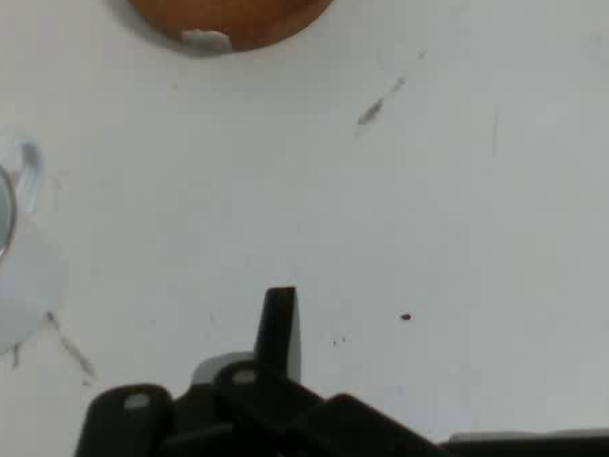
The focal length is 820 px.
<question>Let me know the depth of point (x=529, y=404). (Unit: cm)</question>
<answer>~39.6 centimeters</answer>
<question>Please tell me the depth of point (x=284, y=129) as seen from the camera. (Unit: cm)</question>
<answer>~46.2 centimeters</answer>
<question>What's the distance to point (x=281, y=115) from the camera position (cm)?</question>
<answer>~46.5 centimeters</answer>
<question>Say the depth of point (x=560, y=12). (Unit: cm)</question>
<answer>~49.4 centimeters</answer>
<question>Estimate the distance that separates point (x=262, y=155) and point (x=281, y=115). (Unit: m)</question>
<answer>~0.027 meters</answer>
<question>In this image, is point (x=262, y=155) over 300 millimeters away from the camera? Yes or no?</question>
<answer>yes</answer>
